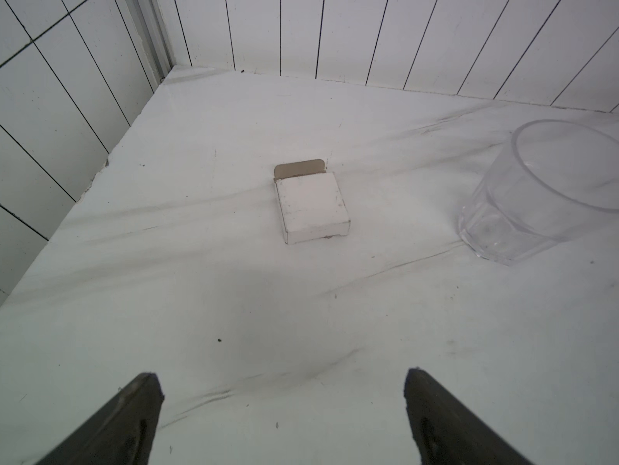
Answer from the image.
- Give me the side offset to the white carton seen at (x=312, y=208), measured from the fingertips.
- Right by 3.8cm
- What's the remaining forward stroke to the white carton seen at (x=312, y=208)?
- 16.0cm
